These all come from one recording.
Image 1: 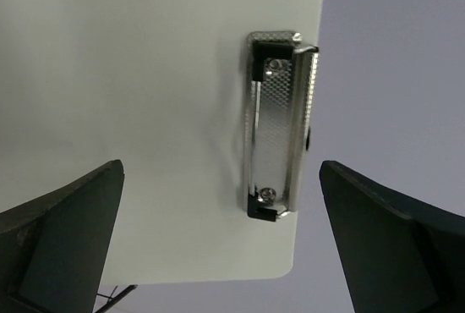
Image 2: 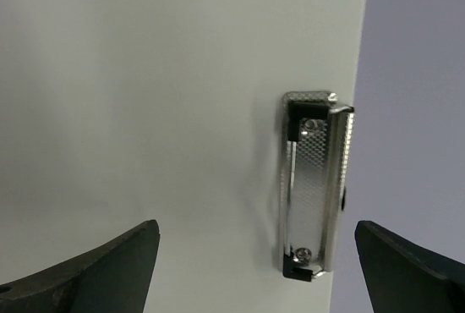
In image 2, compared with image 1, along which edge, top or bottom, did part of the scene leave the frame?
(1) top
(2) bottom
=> 2
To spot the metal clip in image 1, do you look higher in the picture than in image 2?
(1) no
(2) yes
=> 2
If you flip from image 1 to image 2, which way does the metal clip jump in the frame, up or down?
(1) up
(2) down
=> 2
